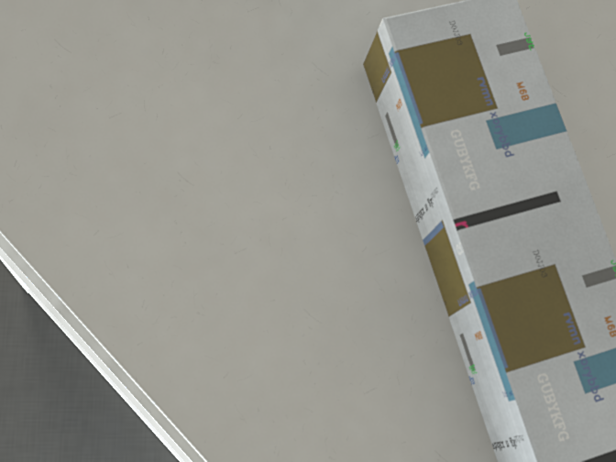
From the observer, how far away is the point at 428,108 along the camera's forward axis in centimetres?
31.2

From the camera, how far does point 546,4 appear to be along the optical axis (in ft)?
1.222

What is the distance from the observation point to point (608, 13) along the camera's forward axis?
1.231 feet

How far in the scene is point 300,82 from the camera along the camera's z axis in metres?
0.350

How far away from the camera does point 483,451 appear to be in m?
0.323

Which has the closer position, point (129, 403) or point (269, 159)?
point (269, 159)

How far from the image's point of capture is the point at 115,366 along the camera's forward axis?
46.0cm

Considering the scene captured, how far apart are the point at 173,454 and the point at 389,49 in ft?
1.628

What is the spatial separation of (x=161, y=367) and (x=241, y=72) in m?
0.111

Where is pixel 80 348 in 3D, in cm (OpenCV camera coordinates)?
(-17.9, 9.3, 75.0)

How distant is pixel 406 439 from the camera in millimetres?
321

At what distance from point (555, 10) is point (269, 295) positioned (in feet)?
0.535

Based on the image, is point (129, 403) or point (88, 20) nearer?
point (88, 20)

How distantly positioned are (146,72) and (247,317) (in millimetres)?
96

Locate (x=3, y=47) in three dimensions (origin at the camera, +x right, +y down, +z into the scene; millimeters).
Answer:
(-108, -65, 339)

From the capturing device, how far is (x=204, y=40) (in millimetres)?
349

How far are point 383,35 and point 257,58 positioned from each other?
0.053 meters

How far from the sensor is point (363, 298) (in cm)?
33.2

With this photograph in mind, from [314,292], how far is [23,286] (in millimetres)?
467

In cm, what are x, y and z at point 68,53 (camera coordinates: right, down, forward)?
(-8.6, -6.3, 34.1)
